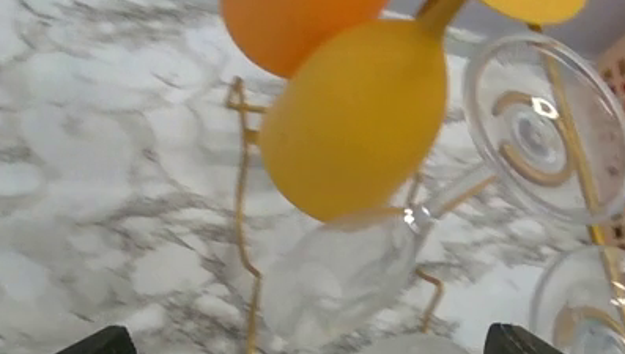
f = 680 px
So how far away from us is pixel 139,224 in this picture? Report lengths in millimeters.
513mm.
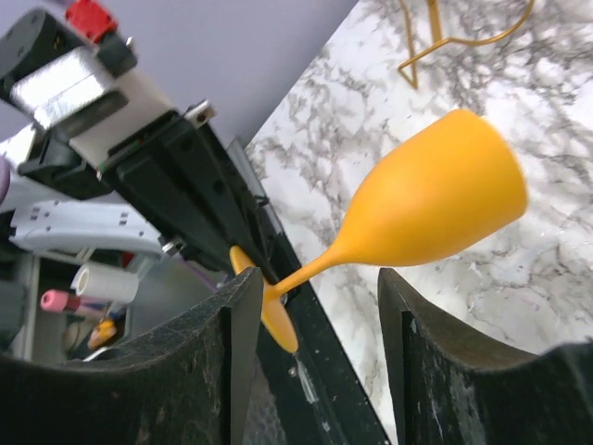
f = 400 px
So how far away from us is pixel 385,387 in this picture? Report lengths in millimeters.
412mm.
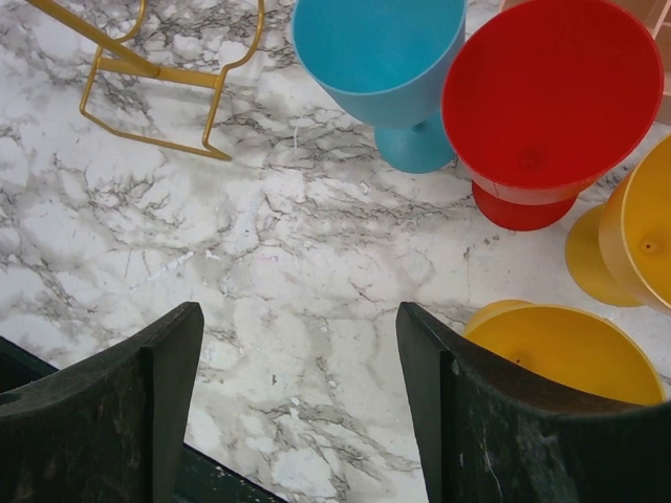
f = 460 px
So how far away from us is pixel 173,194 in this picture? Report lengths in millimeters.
445mm.
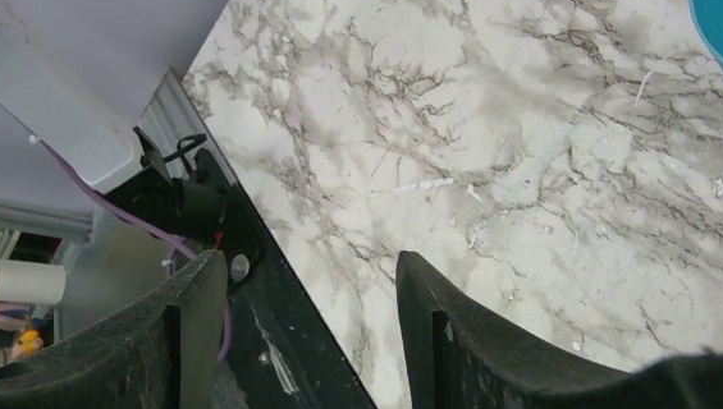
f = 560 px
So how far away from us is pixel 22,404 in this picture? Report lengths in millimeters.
50mm.
